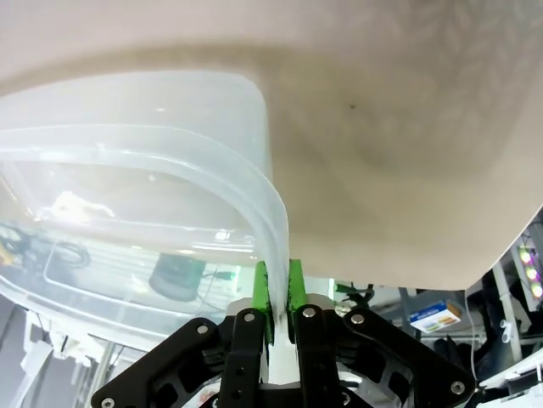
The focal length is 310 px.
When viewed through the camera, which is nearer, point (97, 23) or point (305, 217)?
point (97, 23)

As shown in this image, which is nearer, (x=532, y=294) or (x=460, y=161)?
(x=460, y=161)

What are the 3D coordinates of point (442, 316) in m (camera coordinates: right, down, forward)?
(0.791, 0.491, 1.220)

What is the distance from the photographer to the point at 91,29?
13.8cm

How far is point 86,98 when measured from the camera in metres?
0.166

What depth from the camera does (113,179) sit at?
0.215 m

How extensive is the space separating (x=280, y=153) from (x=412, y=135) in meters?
0.083

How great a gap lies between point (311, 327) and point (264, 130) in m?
0.118

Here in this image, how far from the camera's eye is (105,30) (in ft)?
0.455

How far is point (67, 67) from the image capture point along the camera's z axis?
15.6 centimetres

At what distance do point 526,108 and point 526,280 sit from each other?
1812mm

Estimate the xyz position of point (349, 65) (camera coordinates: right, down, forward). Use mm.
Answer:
(40, -75, 144)

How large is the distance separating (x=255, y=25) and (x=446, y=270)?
26.3cm

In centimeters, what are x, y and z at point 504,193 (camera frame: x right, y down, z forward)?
(17.4, -1.3, 18.4)

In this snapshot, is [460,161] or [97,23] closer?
[97,23]

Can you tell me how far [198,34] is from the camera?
14.1 centimetres

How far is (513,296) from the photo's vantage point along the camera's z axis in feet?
4.344

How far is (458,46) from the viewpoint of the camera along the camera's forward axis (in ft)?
0.403

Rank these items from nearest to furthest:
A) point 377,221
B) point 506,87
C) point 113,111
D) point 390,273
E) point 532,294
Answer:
point 506,87 → point 113,111 → point 377,221 → point 390,273 → point 532,294

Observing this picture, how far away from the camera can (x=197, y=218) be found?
0.231 meters

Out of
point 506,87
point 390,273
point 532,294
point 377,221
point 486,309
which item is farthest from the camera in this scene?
point 486,309

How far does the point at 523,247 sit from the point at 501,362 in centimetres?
76.9

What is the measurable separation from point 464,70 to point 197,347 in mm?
181
